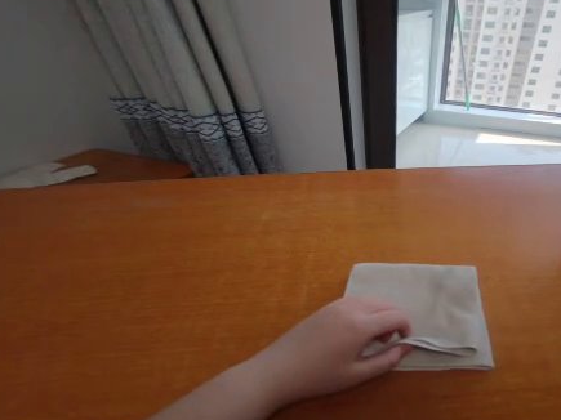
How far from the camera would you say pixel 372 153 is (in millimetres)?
1152

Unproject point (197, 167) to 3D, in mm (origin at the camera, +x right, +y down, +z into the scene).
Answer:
(-211, -157, 1229)

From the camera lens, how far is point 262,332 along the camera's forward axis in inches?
16.42

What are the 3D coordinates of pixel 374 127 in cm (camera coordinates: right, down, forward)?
(25.5, -30.5, 108.1)

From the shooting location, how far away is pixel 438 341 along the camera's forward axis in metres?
0.33

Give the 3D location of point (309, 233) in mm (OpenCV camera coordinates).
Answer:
(40, 40, 537)

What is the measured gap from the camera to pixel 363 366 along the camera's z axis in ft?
1.04

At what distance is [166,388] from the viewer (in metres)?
0.39

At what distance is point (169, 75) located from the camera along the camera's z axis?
0.99m

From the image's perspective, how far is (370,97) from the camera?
1.02 metres

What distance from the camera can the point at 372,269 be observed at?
16.78 inches

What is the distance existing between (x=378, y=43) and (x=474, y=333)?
2.940ft

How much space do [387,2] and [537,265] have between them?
33.11 inches

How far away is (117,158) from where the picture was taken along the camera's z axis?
4.732 ft
